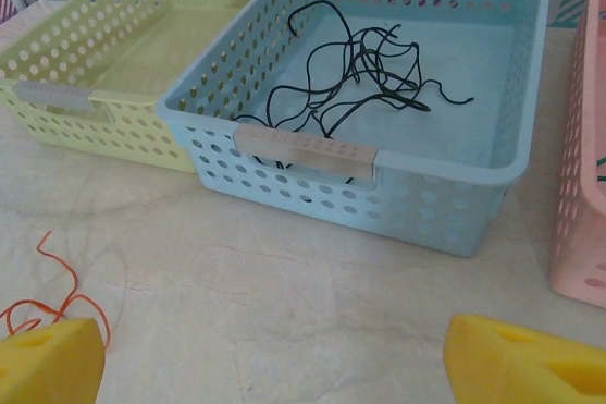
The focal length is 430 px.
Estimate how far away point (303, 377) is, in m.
0.22
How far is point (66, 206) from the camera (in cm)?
34.6
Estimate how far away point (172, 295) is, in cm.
27.2
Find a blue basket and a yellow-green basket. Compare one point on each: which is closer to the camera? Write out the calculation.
Blue basket: at (304, 149), depth ≈ 22.0 cm
Yellow-green basket: at (52, 96), depth ≈ 31.1 cm
Depths: 22.0 < 31.1
Closer: blue basket
